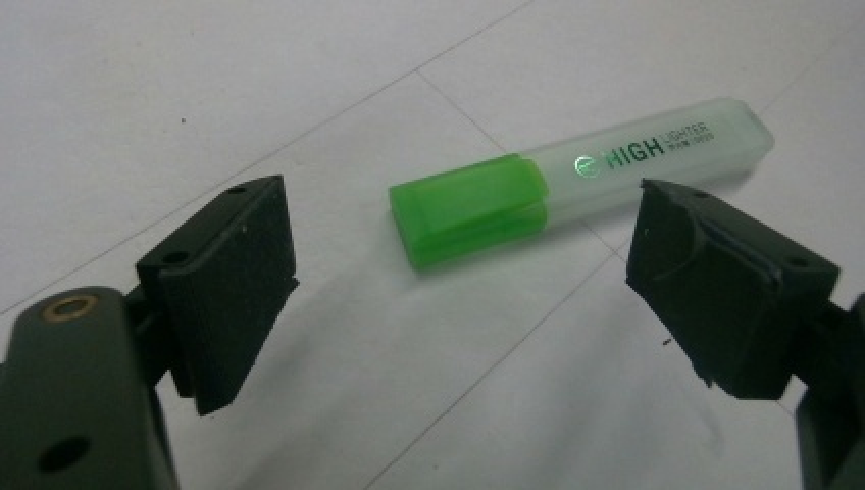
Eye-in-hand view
What's the depth of the green-capped translucent highlighter pen in this frame? Answer: Around 13 centimeters
Is the width of the green-capped translucent highlighter pen above 1 centimeter? Answer: Yes
